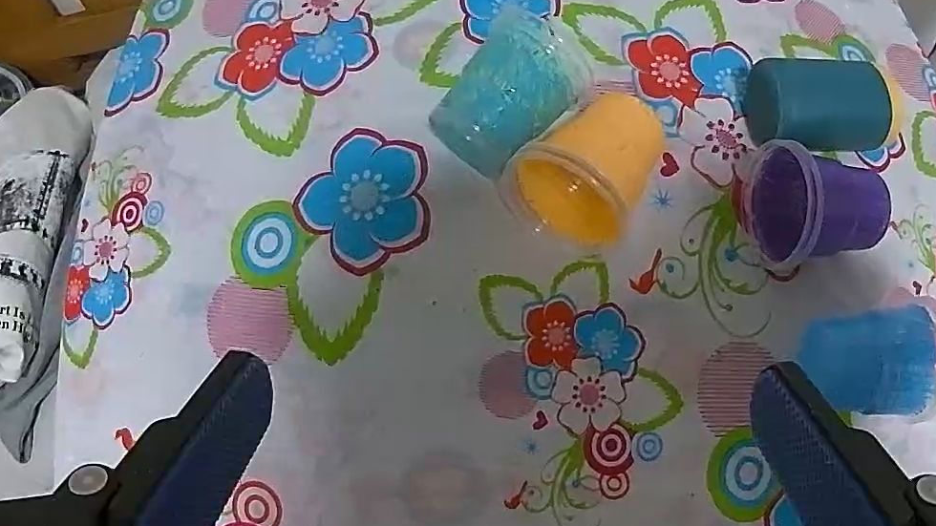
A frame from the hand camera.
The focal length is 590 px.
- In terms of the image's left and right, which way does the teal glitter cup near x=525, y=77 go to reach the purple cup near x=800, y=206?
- right
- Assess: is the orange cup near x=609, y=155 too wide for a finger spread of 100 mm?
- no
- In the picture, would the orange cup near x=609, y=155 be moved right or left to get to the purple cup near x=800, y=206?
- right
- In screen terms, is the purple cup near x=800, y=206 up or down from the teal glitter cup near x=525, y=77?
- down
